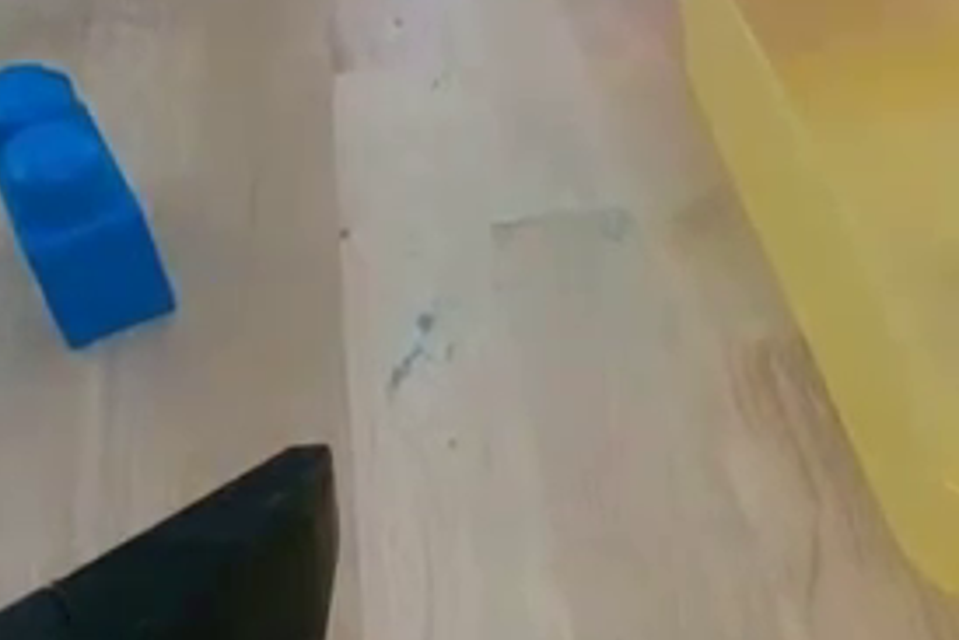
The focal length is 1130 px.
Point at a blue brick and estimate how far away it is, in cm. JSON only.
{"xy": [68, 197], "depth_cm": 29.4}
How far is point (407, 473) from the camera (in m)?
0.285
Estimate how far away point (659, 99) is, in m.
0.399
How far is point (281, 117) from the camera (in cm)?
39.3
